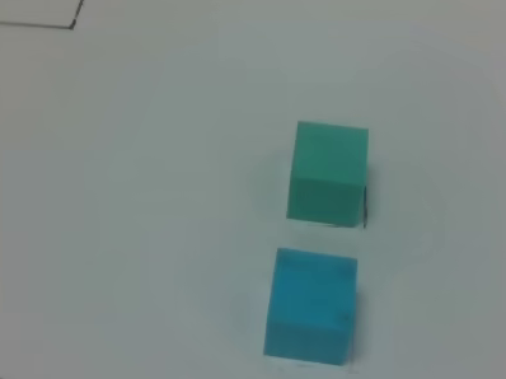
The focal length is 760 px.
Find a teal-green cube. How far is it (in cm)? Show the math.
Position in the image: (329, 172)
Endpoints: (324, 223), (334, 124)
Size in the image = sqrt((334 - 324)^2 + (223 - 124)^2) = 100 px
Physical size ≈ 5.4 cm
Depth = focal length * physical size / size in the image = 760 * 5.4 / 100 = 41.0 cm
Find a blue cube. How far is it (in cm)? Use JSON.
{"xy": [310, 304], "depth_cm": 36.2}
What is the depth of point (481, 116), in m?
0.48
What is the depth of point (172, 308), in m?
0.39
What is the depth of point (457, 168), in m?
0.45
